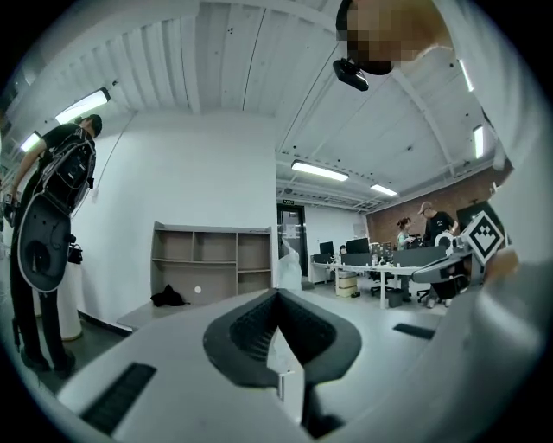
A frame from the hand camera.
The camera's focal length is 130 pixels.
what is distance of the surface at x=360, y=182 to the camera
2.99 m
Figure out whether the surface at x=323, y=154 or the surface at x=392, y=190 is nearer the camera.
the surface at x=323, y=154
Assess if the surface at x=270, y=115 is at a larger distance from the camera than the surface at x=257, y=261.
yes
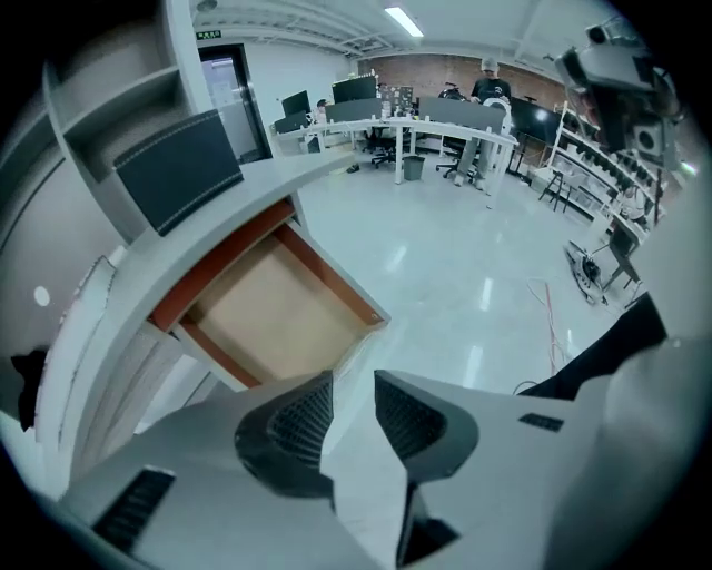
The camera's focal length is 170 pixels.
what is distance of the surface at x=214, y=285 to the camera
0.19 m
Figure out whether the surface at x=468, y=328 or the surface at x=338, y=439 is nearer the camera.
the surface at x=338, y=439
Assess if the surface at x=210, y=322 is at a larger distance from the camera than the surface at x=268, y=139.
no
